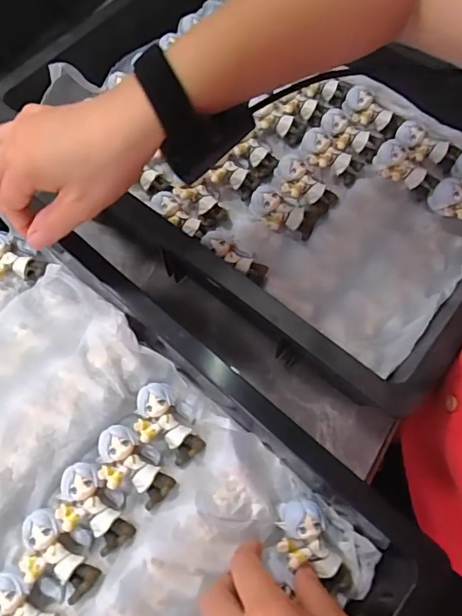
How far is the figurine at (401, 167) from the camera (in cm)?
44.6
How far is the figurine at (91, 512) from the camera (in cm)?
32.0
